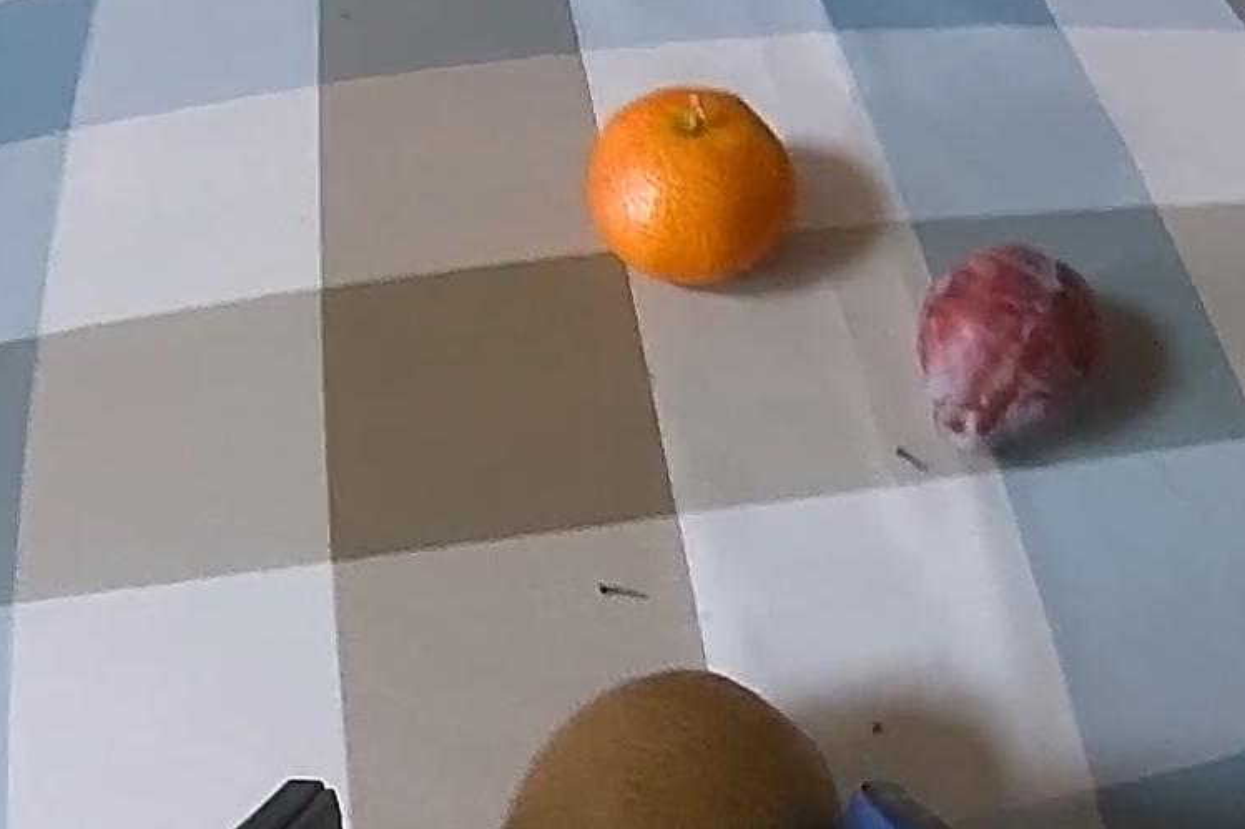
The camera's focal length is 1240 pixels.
Which way the plum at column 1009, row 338 moves to reach the orange at column 685, row 166, left or right in the image: left.
Vertical direction of the orange at column 685, row 166 from the plum in the frame: up
